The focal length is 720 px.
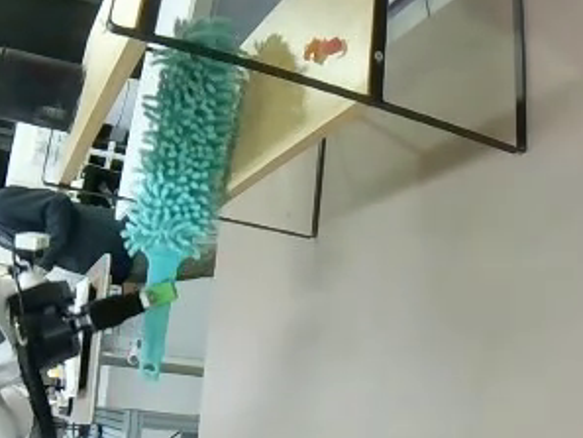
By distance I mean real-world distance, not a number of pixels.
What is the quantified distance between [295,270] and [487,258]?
18.67 inches

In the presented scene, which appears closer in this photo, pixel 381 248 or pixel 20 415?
pixel 20 415

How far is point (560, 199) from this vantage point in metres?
0.559

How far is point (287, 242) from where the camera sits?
113.4 cm

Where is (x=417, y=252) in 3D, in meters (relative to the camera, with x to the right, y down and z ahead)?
(0.135, 0.035, 0.761)

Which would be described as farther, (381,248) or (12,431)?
(381,248)

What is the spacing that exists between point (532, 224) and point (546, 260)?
0.040 metres

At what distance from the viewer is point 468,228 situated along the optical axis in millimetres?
680

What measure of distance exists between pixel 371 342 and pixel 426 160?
0.219 meters

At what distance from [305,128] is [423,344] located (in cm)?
25.4

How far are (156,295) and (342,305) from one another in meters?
0.285

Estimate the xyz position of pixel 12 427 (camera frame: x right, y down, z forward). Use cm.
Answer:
(-29.0, 20.7, 67.4)

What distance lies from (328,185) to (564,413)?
1.903ft

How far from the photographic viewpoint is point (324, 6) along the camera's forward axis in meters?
0.633

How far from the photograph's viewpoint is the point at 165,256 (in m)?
0.714

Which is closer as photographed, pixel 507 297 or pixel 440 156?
pixel 507 297

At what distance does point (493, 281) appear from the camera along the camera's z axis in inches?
24.49

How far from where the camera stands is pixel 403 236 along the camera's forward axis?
2.603 ft

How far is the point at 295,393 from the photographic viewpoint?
3.223 ft

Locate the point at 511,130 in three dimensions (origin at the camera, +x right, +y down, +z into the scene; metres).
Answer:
(0.202, -0.084, 0.637)

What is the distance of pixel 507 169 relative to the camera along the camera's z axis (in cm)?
63.8
